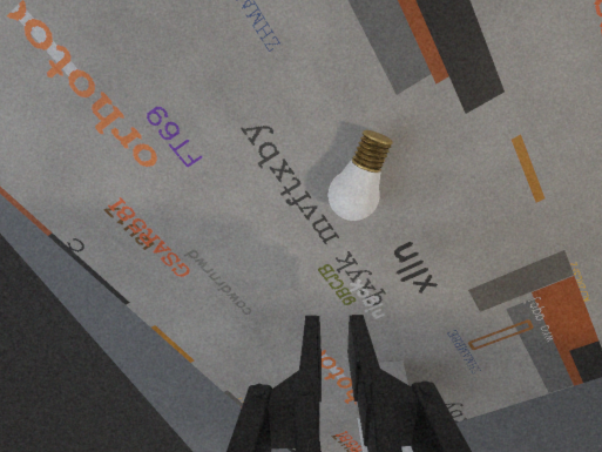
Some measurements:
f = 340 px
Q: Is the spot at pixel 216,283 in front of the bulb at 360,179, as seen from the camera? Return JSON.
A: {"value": false}
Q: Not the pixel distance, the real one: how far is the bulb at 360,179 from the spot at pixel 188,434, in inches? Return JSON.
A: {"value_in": 10.1}
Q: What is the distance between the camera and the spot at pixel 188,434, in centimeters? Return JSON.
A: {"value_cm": 28.4}
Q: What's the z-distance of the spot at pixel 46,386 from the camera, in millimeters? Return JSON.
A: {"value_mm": 1791}
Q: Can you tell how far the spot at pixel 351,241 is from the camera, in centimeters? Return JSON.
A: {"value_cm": 18.4}
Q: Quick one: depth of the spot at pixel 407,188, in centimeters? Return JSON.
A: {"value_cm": 16.6}
